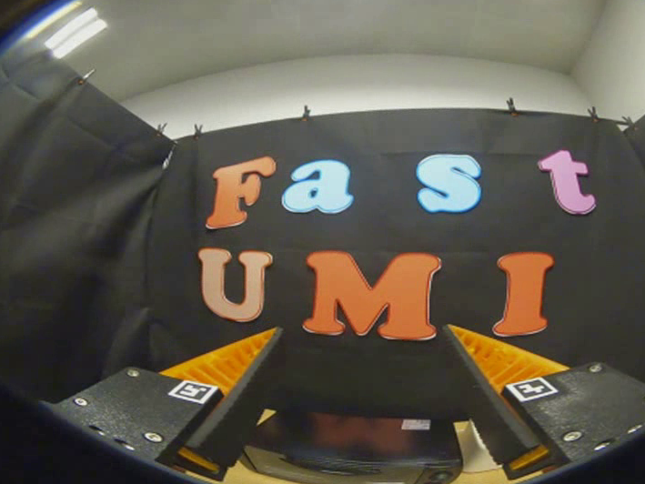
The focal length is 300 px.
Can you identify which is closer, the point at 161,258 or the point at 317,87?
the point at 161,258

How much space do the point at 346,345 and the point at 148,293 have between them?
2.519ft

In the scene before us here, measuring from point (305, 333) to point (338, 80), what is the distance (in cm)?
158.6

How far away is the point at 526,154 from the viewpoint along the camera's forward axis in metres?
0.703

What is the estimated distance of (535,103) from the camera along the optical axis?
127.0 centimetres

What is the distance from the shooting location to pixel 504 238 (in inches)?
26.15

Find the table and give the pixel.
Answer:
(249, 481)

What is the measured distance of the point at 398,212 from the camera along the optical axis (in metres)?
0.770

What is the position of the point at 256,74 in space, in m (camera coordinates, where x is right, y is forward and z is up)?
(-0.499, 1.685, 1.280)

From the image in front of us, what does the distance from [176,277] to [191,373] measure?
38.31 inches

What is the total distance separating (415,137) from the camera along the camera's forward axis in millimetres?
819

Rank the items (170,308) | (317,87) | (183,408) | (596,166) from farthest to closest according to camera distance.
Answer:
(317,87)
(170,308)
(596,166)
(183,408)

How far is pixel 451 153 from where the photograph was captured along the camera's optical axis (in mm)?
773

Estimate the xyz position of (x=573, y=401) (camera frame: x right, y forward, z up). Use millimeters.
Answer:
(70, 51, -57)

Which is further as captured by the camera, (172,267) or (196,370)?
(172,267)

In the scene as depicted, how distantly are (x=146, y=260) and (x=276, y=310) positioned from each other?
0.610 m

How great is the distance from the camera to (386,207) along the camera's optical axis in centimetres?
78.3

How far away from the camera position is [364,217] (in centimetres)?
79.4
